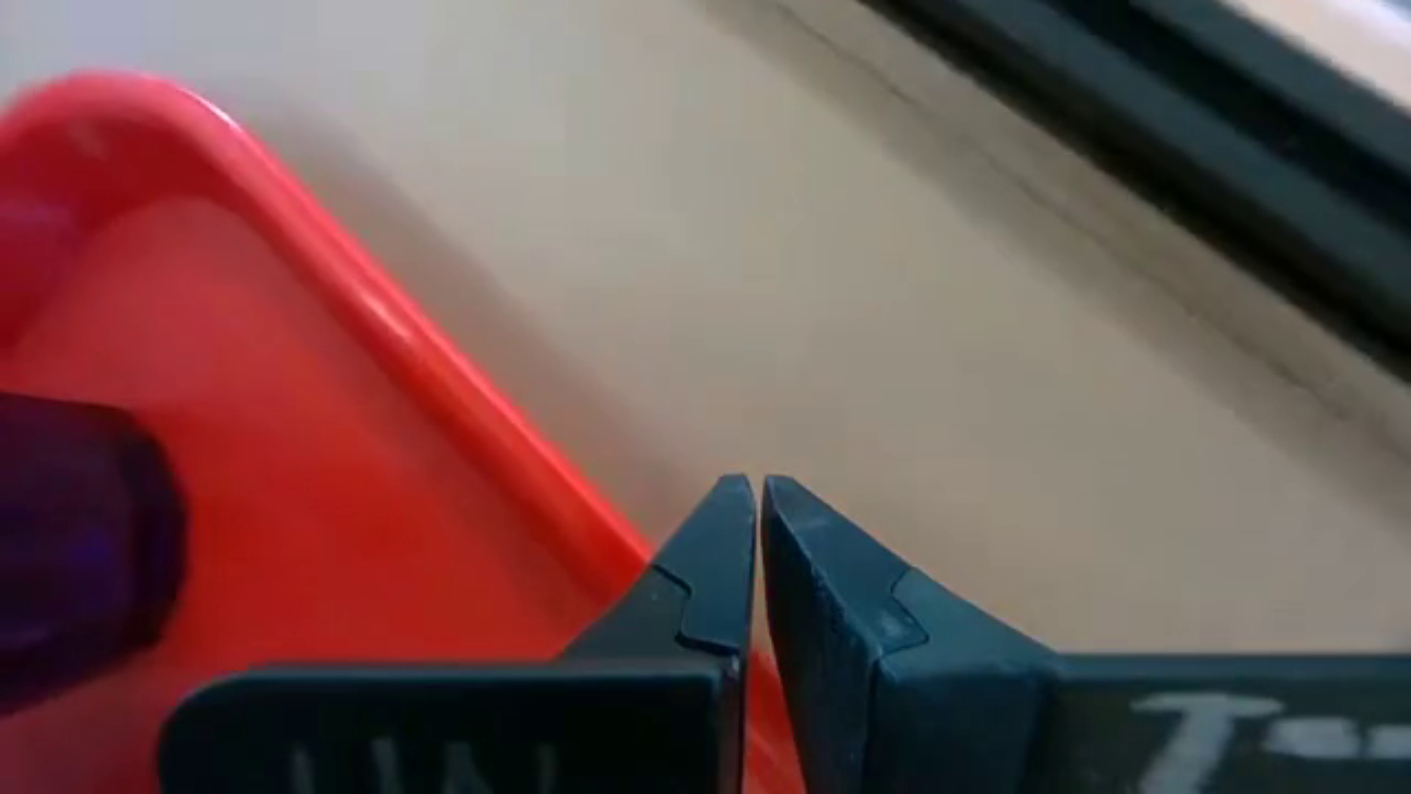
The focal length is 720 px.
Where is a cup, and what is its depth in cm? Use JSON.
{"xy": [65, 541], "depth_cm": 13.1}
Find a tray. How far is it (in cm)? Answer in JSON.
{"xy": [331, 442], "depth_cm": 14.8}
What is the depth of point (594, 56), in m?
0.15
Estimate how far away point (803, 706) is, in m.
0.08
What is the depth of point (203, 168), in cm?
14.6
